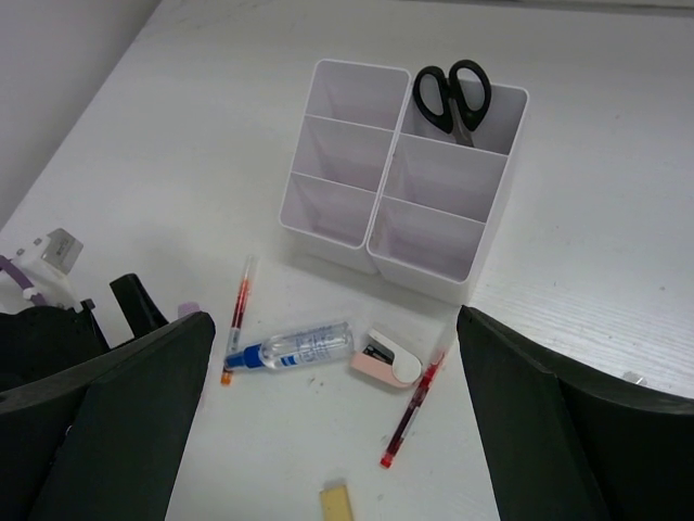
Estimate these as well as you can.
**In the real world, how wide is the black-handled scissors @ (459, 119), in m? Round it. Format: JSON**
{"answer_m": 0.07}

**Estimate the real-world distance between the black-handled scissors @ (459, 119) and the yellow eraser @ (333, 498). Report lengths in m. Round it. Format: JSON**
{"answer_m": 0.34}

